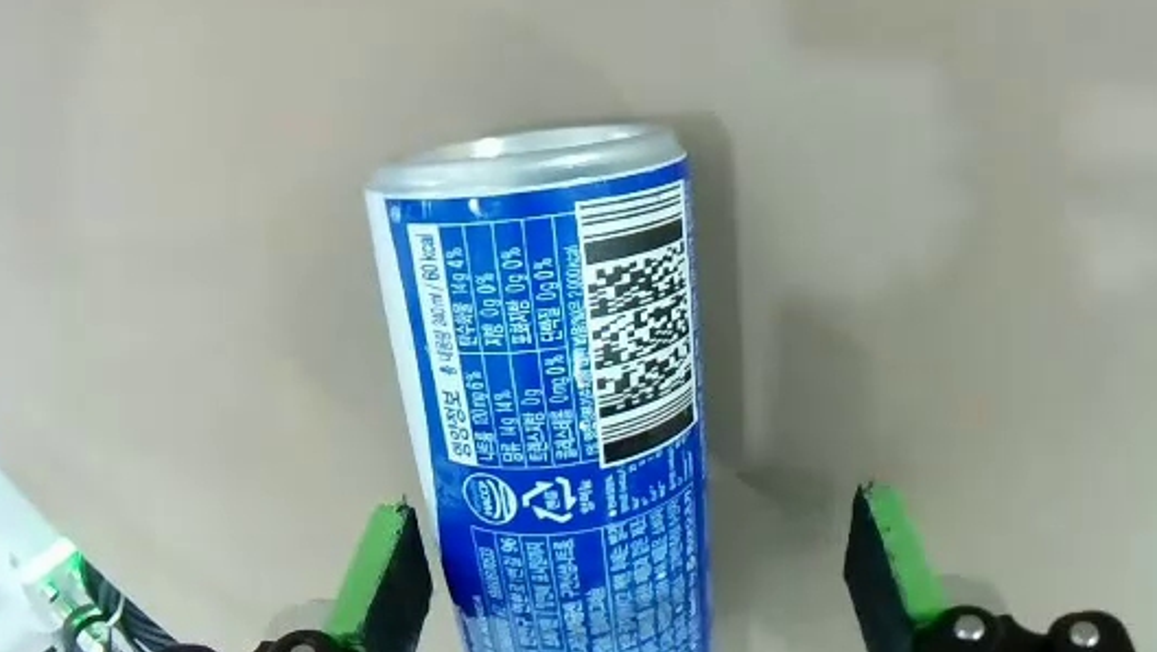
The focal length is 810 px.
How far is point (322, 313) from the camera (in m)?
0.193
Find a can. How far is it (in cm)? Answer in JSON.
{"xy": [558, 475], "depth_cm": 12.4}
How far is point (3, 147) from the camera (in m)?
0.226
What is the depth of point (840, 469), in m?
0.159
